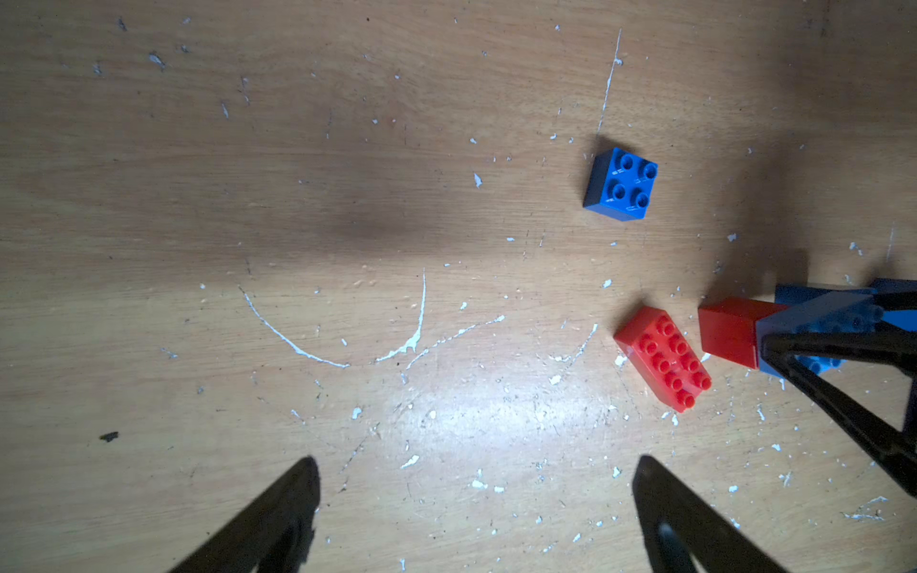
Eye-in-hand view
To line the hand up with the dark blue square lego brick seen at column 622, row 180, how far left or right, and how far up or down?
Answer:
Right 0.094 m, up 0.055 m.
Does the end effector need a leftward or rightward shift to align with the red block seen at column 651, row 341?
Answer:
Right.
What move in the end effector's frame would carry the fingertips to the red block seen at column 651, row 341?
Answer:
Right 0.121 m, down 0.035 m, forward 0.108 m.
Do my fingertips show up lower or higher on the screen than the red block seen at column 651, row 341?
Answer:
Lower.
